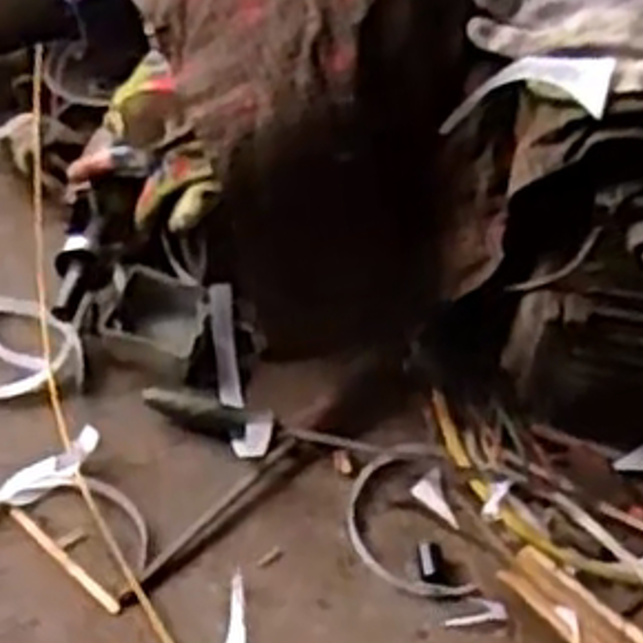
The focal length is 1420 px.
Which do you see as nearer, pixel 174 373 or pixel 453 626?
pixel 453 626

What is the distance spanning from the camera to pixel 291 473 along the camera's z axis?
1.028 metres

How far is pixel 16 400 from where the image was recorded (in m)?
1.050

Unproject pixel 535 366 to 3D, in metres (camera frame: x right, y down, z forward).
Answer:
(0.154, 0.033, 1.023)

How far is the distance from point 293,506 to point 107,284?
0.232m

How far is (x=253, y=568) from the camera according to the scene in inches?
38.84

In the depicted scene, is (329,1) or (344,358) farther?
(344,358)

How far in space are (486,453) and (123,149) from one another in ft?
1.113

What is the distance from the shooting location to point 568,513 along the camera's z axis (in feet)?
3.328

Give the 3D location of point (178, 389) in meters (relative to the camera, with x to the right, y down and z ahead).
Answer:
(-0.109, 0.052, 1.083)

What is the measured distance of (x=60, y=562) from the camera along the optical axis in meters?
0.972

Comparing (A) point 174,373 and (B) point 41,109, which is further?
(B) point 41,109

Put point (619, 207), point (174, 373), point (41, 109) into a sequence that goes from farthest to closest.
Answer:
point (41, 109) → point (174, 373) → point (619, 207)

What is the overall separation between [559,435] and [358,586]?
20.2cm

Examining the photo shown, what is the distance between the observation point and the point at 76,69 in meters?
1.226

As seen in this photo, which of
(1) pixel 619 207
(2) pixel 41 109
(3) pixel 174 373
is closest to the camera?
(1) pixel 619 207

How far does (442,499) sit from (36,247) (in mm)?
380

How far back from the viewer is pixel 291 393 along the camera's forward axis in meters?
1.074

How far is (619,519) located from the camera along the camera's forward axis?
101.2cm

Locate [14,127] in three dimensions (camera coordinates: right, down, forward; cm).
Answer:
(-25.1, -15.7, 118.4)

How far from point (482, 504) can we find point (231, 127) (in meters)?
0.320

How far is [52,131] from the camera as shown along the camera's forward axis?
118.2 centimetres

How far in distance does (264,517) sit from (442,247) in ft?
0.755
